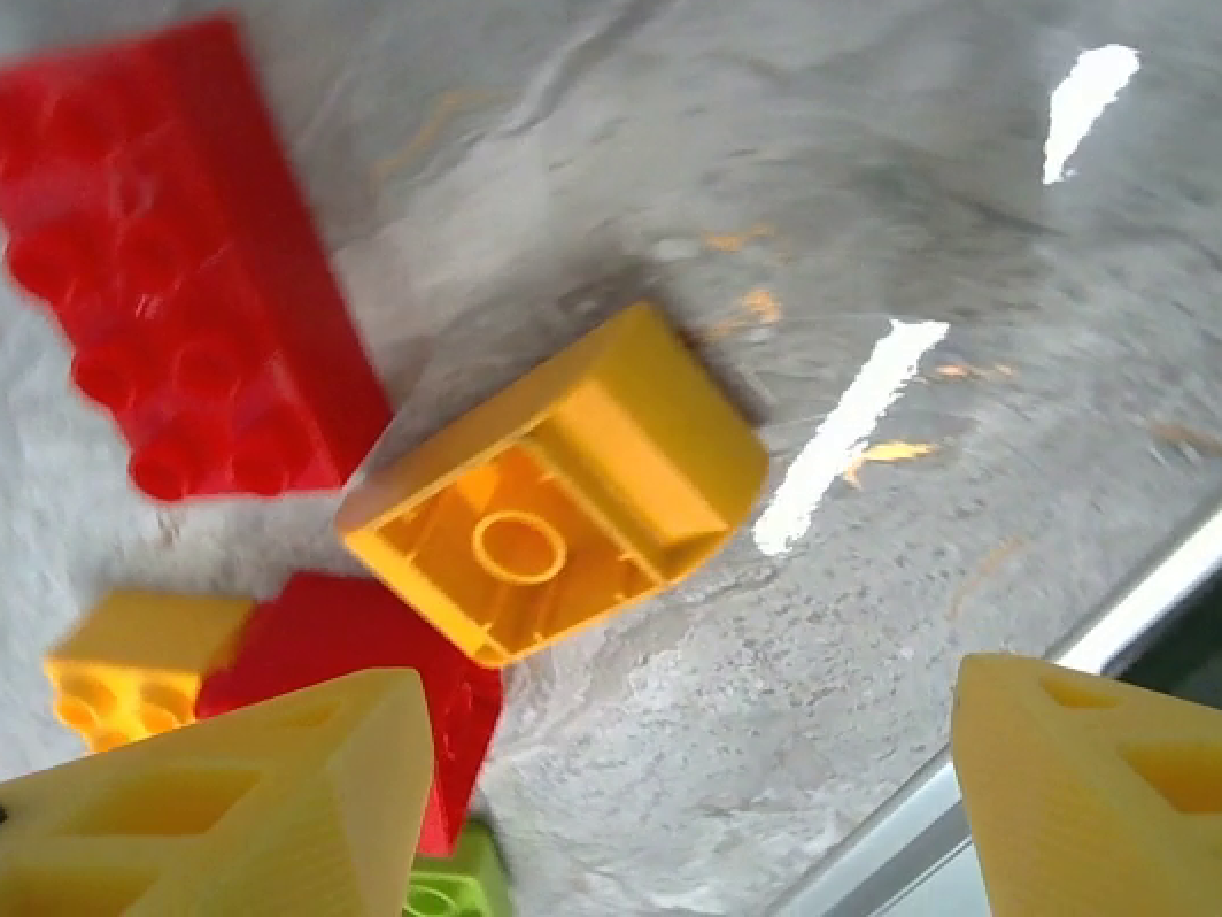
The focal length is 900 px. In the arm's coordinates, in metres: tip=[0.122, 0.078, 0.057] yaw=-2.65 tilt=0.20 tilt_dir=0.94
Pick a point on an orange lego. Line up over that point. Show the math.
Orange lego: at (577, 492)
Where the gripper would land: (732, 499)
Error right in the image ≈ -0.020 m
Error up in the image ≈ 0.005 m
Image right, in the arm's axes = (cos(yaw), sin(yaw)) = (cos(-2.65), sin(-2.65)) = (-0.882, -0.472)
Image up, in the arm's axes = (-sin(yaw), cos(yaw)) = (0.472, -0.882)
Move = error right × image right + error up × image up = -0.020 × (-0.882, -0.472) + 0.005 × (0.472, -0.882) = (0.020, 0.005) m
Target = tip + move = (0.122, 0.078) + (0.020, 0.005) = (0.142, 0.083) m
Distance to move = √(0.020² + 0.005²) = 0.021 m
Lined up already (within 0.02 m)? 0.021 ≥ 0.02, so no
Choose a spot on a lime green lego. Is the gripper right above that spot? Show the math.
Lime green lego: at (460, 883)
Where the gripper would land: (732, 499)
Error right in the image ≈ -0.059 m
Error up in the image ≈ -0.114 m
Image right, in the arm's axes = (cos(yaw), sin(yaw)) = (cos(-2.65), sin(-2.65)) = (-0.882, -0.472)
Image up, in the arm's axes = (-sin(yaw), cos(yaw)) = (0.472, -0.882)
Move = error right × image right + error up × image up = -0.059 × (-0.882, -0.472) + (-0.114) × (0.472, -0.882) = (-0.002, 0.128) m
Target = tip + move = (0.122, 0.078) + (-0.002, 0.128) = (0.120, 0.206) m
Distance to move = √((-0.002)² + 0.128²) = 0.128 m
Lined up (within 0.02 m)? 0.128 ≥ 0.02, so no
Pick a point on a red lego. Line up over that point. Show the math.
Red lego: at (129, 164)
Where the gripper would land: (732, 499)
Error right in the image ≈ -0.072 m
Error up in the image ≈ 0.048 m
Image right, in the arm's axes = (cos(yaw), sin(yaw)) = (cos(-2.65), sin(-2.65)) = (-0.882, -0.472)
Image up, in the arm's axes = (-sin(yaw), cos(yaw)) = (0.472, -0.882)
Move = error right × image right + error up × image up = -0.072 × (-0.882, -0.472) + 0.048 × (0.472, -0.882) = (0.086, -0.008) m
Target = tip + move = (0.122, 0.078) + (0.086, -0.008) = (0.208, 0.070) m
Distance to move = √(0.086² + (-0.008)²) = 0.086 m
Lined up already (within 0.02 m)? 0.086 ≥ 0.02, so no
